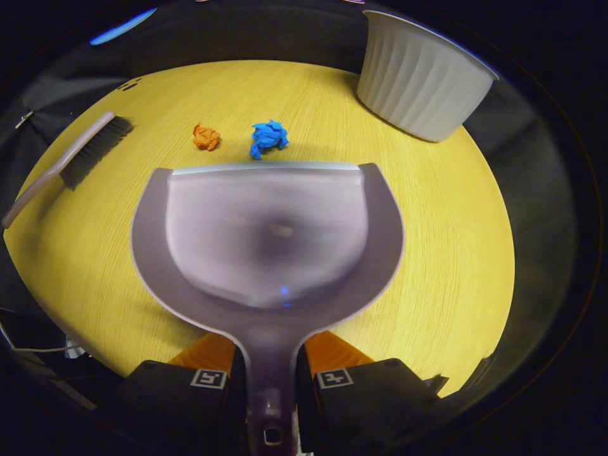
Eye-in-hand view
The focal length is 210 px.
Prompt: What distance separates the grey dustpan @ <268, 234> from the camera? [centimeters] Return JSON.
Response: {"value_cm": 16.0}

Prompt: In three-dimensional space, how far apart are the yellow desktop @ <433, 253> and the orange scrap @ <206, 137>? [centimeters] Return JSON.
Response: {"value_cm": 27.2}

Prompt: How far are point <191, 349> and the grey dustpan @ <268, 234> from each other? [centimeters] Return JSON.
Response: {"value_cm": 11.2}

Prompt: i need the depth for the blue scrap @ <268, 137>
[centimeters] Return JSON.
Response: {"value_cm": 17.2}

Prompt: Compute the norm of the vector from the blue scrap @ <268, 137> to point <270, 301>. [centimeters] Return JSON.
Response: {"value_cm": 16.4}

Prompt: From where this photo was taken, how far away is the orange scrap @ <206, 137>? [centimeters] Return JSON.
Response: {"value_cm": 17.5}

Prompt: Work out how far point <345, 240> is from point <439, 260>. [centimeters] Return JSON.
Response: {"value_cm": 11.3}

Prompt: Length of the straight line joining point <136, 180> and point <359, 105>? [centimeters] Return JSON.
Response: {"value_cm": 33.6}

